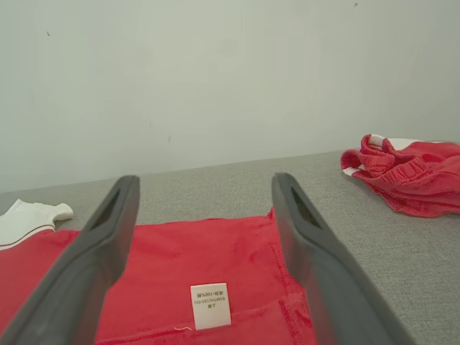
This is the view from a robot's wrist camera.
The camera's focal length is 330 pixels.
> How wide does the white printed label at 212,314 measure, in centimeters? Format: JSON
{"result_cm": 2.6}
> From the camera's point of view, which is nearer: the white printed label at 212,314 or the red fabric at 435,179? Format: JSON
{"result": "white printed label"}
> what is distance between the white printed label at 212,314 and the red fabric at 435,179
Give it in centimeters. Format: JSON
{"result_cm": 24.1}
